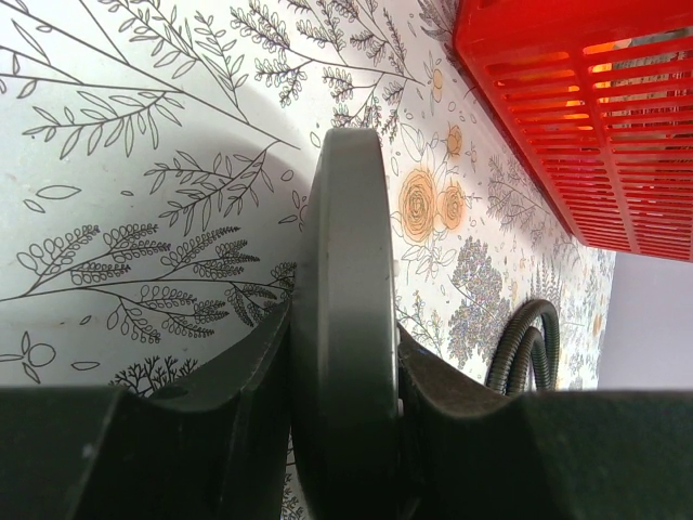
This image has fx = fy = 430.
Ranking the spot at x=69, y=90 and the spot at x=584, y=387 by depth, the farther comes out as the spot at x=584, y=387.
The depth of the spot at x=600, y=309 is 28 in.
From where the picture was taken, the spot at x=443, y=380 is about 3 in away.
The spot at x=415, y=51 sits 8 in from the camera.
